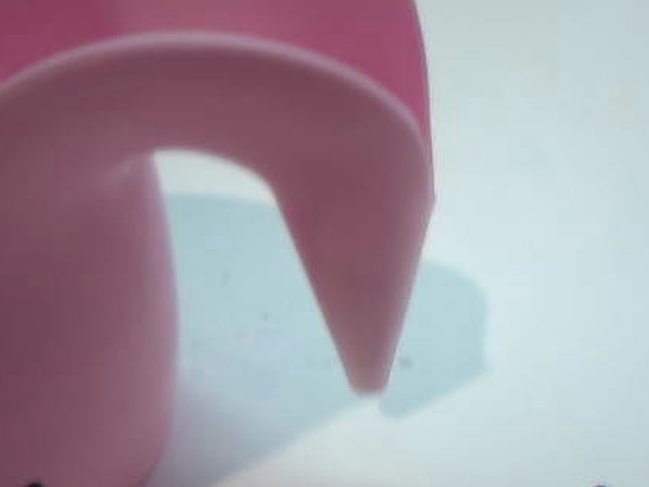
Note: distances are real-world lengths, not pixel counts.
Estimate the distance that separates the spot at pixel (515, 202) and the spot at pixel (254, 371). That's roughly 13.7 centimeters.
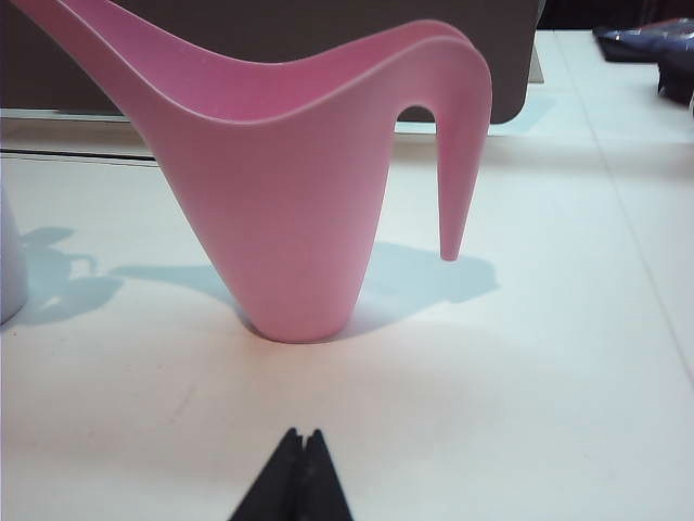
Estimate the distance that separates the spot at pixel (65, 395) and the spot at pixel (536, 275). That's roughly 38.3 centimeters.
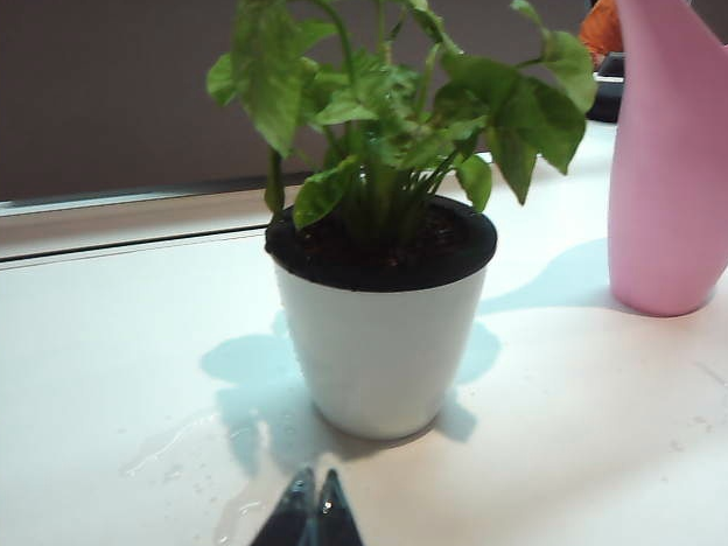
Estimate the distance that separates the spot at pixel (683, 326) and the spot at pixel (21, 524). That's roughly 48.6 centimeters.
